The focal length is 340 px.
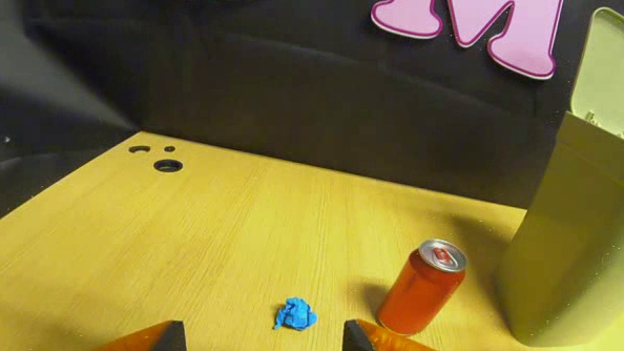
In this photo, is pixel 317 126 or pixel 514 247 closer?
pixel 514 247

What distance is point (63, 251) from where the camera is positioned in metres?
0.315

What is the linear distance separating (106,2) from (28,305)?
0.569 metres

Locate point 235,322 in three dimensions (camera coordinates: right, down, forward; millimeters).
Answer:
(-72, 168, 303)

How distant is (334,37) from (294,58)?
0.079 m

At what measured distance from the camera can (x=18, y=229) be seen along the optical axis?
1.035ft

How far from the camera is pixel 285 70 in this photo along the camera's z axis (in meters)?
0.548

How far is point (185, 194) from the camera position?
1.637 feet

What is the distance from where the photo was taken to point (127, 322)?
0.261m

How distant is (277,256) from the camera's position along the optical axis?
41.7cm

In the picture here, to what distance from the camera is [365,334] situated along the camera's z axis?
13.6 cm

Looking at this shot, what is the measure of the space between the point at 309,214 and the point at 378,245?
121 millimetres

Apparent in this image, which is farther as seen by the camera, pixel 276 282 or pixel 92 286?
pixel 276 282

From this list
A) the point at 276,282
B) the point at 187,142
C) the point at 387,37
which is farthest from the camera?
the point at 187,142

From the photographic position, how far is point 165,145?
0.659 metres

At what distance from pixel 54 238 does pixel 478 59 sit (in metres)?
0.720

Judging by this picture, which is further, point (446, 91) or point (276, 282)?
point (446, 91)

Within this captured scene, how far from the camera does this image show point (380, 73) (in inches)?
21.28

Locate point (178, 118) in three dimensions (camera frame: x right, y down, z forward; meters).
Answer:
(-0.261, -0.130, 0.616)

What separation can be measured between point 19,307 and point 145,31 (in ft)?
1.741

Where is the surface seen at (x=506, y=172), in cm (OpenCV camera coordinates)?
(42.5, -0.7, 64.3)

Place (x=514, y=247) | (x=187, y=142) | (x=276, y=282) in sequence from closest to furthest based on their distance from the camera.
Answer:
(x=276, y=282) → (x=514, y=247) → (x=187, y=142)

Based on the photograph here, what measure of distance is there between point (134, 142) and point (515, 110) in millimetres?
784
